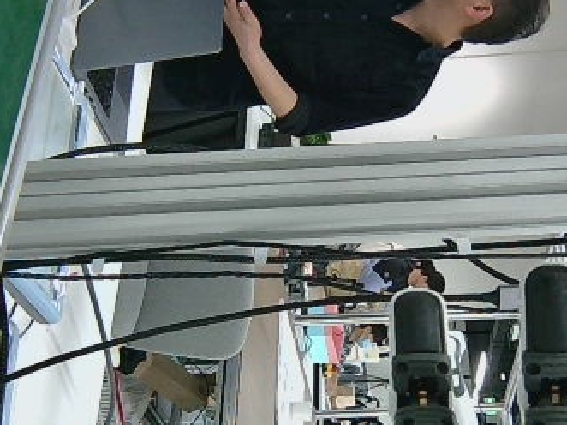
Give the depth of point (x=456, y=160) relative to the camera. Around 48.7 centimetres.
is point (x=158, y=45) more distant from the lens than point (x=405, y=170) Yes.
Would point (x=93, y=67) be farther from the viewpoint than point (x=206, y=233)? Yes.
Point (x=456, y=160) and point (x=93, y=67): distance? Around 75.6 centimetres.
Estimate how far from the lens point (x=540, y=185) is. Around 46.4 centimetres.
